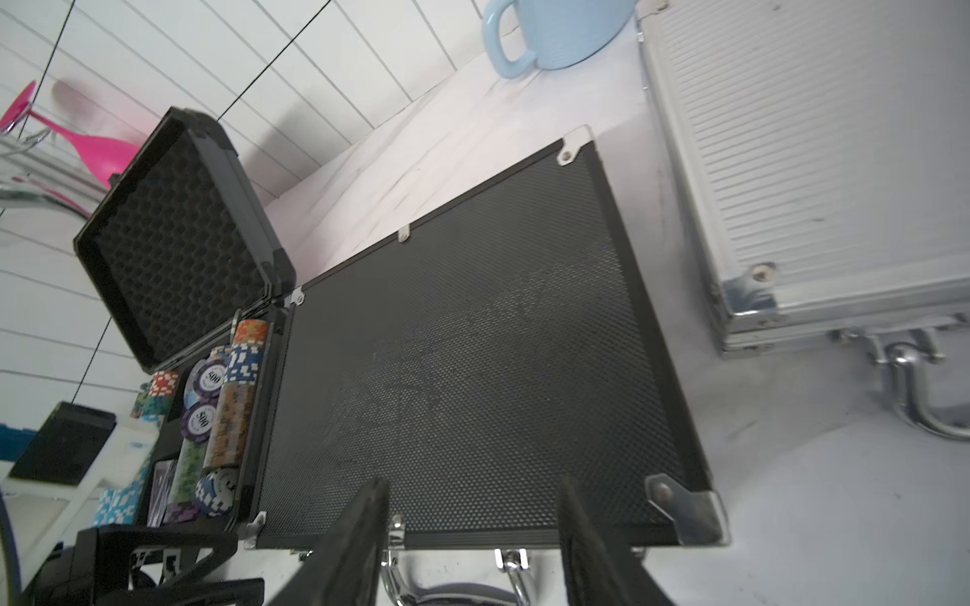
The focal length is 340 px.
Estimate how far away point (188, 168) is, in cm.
38.7
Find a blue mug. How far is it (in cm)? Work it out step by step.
Location: (567, 28)
Endpoints: (484, 39), (611, 39)
Apparent size = 611 − 484 = 127 px
Real size ≈ 11.5 cm
Distance from the camera = focal length × real size / apparent size = 340 × 11.5 / 127 = 30.8 cm
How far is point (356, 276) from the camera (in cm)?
29.0
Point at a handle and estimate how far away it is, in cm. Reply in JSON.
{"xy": [510, 70], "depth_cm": 33.3}
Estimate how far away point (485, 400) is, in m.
0.181
